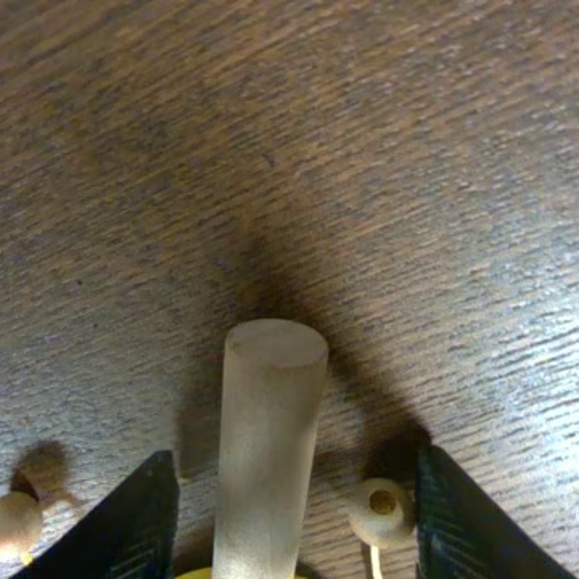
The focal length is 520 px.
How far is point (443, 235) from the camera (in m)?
0.083
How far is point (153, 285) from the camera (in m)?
0.088
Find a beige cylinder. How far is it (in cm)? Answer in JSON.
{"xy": [277, 351], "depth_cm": 7.5}
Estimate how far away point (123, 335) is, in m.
0.092
